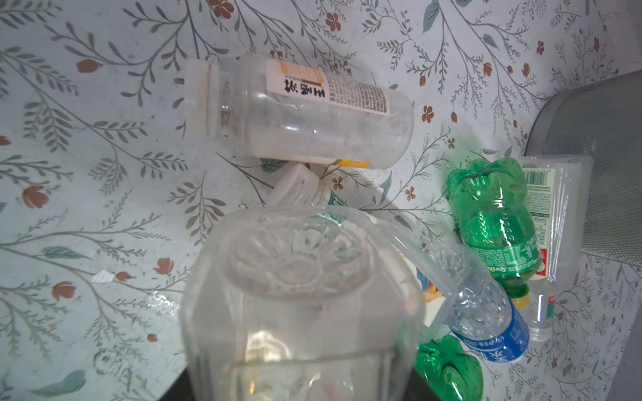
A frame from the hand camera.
how far away is the spot at (276, 73) from the camera in this shot
Answer: About 124 millimetres
What is the distance between the camera and the spot at (518, 338)?
Answer: About 235 millimetres
please estimate depth for the spot at (562, 19)
Answer: About 337 millimetres
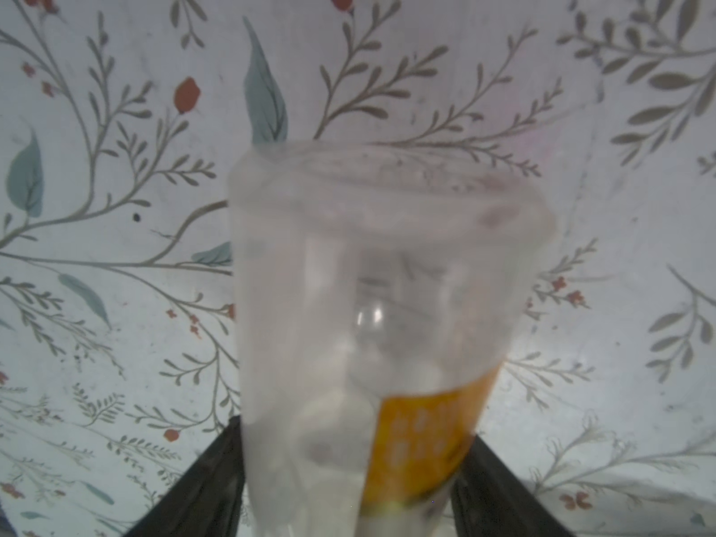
how far away is the spot at (276, 122) from the camera in this shot
Answer: About 85 millimetres
What is the distance between the camera and the spot at (604, 327)?
Answer: About 95 millimetres
please estimate depth for the spot at (521, 34)
Answer: About 70 millimetres
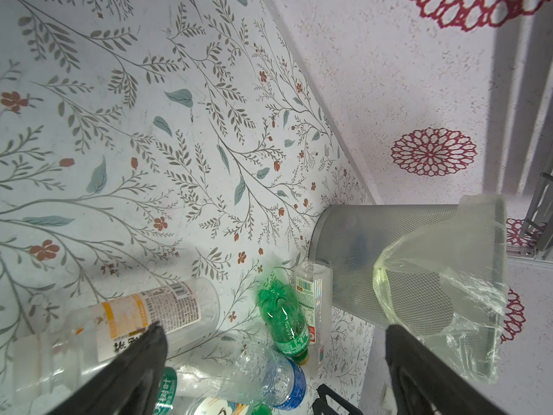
how far away is the spot at (359, 346) from the camera in this shot
Answer: About 721 millimetres
What is the distance between the camera and the spot at (407, 247)?
Answer: About 332 millimetres
please estimate depth for the spot at (244, 291)
Answer: About 350 millimetres
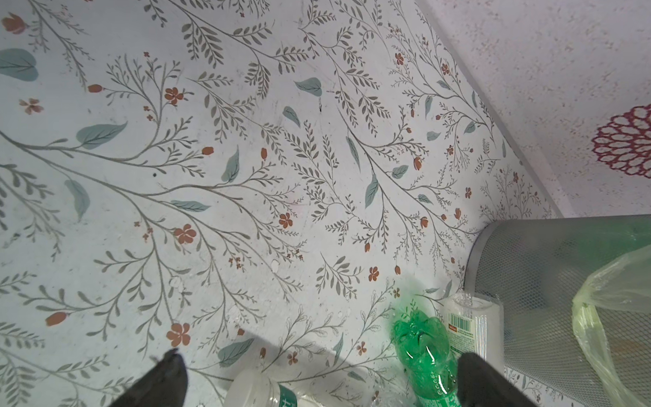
how far away is the spot at (231, 147) from the camera in this shot
Answer: About 259 millimetres
What is the distance between the camera and the spot at (321, 315)?
Answer: About 302 millimetres
please estimate depth for the spot at (150, 402)
Answer: About 73 millimetres
